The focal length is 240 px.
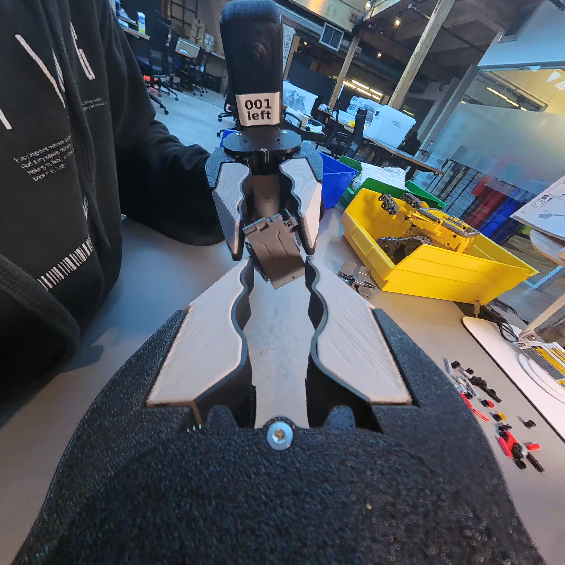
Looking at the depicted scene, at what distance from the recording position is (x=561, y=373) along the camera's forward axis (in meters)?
0.36

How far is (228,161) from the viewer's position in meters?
0.20

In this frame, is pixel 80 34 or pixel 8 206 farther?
pixel 80 34

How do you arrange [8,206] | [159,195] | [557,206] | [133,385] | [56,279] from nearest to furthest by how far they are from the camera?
[133,385], [8,206], [56,279], [159,195], [557,206]

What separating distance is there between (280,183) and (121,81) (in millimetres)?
233

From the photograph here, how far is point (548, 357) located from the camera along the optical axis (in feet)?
1.28

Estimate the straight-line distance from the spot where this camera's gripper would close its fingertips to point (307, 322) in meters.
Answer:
0.15

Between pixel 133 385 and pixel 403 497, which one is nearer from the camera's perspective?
pixel 403 497

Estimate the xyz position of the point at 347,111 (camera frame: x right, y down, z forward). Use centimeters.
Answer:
(129.0, -339.2, 469.1)

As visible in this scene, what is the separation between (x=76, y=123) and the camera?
162 millimetres

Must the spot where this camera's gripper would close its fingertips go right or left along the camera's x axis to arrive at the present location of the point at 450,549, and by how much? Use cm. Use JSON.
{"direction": "right", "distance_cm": 2.7}

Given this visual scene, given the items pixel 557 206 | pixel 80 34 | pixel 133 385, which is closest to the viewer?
pixel 133 385

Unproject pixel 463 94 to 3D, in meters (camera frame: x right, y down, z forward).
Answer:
(3.629, -3.765, 4.742)

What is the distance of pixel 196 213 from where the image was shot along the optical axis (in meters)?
0.33

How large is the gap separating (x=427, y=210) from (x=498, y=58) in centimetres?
616.2

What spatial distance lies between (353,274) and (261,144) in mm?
256

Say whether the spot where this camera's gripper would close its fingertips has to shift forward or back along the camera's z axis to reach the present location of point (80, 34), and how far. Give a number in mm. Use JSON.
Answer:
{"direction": "forward", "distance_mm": 32}

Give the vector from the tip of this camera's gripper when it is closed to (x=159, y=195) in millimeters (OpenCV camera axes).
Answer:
(-165, -103, 166)

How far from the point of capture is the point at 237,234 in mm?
152

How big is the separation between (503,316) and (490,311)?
35 millimetres

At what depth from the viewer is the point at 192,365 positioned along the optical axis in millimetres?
71

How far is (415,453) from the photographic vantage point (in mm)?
49

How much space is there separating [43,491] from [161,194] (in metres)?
0.30

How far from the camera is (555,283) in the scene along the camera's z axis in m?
3.36

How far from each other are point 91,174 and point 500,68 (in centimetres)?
650.9

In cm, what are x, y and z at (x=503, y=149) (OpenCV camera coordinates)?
(365.3, -220.7, 392.1)

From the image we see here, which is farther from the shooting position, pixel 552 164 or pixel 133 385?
pixel 552 164
